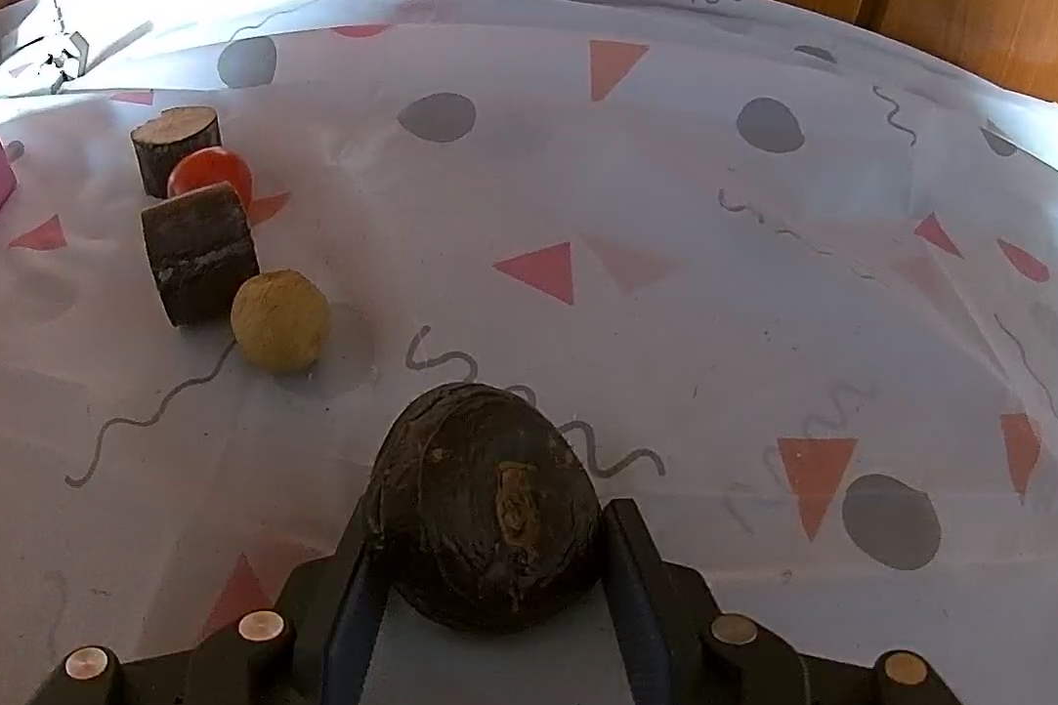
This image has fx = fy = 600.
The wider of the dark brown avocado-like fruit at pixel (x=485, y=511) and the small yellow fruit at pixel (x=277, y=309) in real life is the dark brown avocado-like fruit.
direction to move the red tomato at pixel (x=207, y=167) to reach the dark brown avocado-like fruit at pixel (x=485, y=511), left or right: right
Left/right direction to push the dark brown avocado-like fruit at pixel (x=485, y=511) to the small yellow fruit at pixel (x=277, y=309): left.
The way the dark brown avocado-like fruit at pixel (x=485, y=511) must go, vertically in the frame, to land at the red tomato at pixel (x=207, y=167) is up.
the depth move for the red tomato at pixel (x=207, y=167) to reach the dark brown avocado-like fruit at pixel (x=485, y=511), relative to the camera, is closer
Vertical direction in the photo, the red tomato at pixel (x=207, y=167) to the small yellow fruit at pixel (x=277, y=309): down.
